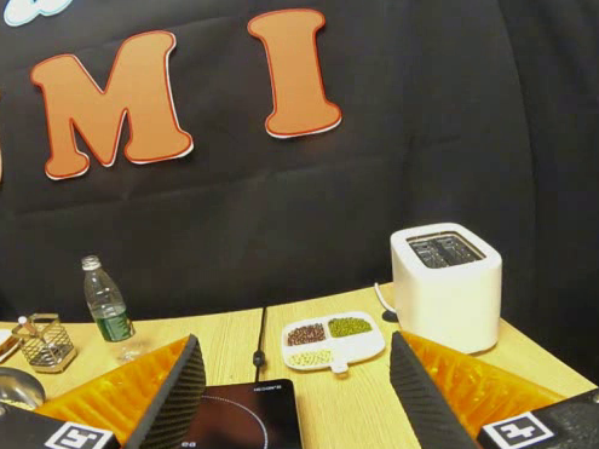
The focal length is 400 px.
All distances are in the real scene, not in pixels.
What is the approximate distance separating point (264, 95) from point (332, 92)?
0.505ft

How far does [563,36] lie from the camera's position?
0.636 metres

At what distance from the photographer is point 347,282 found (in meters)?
0.948

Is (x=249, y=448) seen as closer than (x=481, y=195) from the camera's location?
Yes

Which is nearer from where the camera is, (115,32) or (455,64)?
(115,32)

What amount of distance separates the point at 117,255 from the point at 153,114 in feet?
1.312

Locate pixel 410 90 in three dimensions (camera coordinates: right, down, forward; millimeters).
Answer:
(265, -350, 829)

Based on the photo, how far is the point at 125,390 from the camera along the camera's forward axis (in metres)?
0.106

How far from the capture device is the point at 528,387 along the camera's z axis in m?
0.094

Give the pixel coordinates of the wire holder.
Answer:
[45,344]

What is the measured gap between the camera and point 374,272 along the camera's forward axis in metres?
0.946

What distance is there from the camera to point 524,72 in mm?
797

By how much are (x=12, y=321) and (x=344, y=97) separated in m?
1.213

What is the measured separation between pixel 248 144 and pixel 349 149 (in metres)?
0.228

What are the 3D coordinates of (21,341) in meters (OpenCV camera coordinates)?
(-0.520, 0.279, 0.565)

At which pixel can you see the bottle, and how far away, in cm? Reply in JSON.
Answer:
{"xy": [105, 306], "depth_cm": 60.7}

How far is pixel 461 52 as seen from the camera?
806 mm

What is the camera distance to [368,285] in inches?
37.51

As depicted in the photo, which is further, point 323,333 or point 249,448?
point 323,333

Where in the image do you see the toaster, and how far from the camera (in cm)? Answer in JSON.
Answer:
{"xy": [444, 286], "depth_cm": 46.0}
